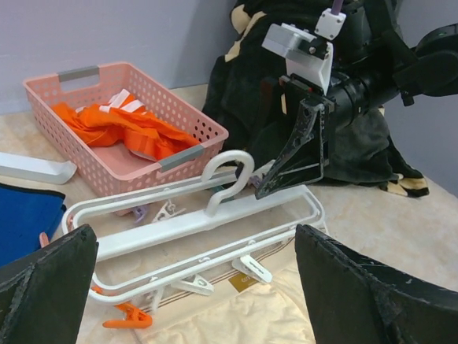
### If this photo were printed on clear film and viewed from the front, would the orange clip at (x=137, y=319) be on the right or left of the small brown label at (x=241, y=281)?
left

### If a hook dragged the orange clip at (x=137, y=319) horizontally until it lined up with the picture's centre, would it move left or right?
right

